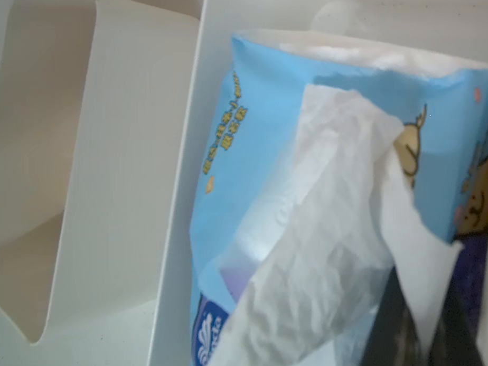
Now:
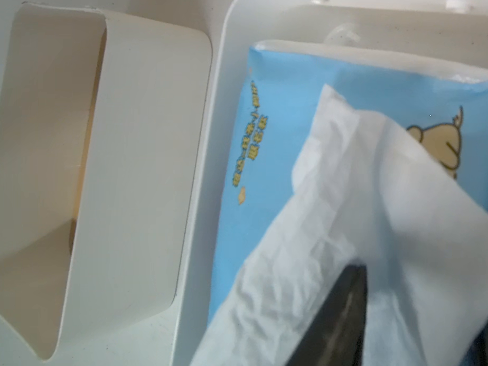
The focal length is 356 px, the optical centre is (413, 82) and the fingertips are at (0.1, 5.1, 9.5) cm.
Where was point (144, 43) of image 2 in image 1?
[133, 23]
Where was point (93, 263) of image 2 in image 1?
[79, 247]
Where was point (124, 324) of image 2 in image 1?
[112, 311]
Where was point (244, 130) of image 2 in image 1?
[220, 118]
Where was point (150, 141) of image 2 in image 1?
[137, 126]
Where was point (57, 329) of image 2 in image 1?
[45, 313]
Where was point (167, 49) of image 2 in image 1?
[157, 31]
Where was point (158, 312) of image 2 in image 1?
[146, 302]
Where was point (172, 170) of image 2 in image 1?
[159, 157]
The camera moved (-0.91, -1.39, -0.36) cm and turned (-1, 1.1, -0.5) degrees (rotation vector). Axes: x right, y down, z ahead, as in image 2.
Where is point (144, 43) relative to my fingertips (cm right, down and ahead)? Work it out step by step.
In image 1: (133, 23)
Lens distortion: small, but non-square pixels can throw off triangulation
Depth by eye ≈ 19.5 cm
Right of the camera ≈ -14.8 cm
Down from the camera ≈ -2.0 cm
From the fingertips = (right, down, depth) - fingertips = (-14.8, -2.0, 19.5) - (0.1, 5.1, 9.5) = (-14.9, -7.1, 10.0) cm
Between the fingers? no
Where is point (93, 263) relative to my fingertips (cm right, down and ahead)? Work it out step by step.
In image 1: (79, 247)
Lens distortion: small, but non-square pixels can throw off triangulation
Depth by eye ≈ 18.6 cm
Right of the camera ≈ -16.8 cm
Down from the camera ≈ 8.8 cm
From the fingertips = (right, down, depth) - fingertips = (-16.8, 8.8, 18.6) - (0.1, 5.1, 9.5) = (-16.9, 3.7, 9.1) cm
Between the fingers? no
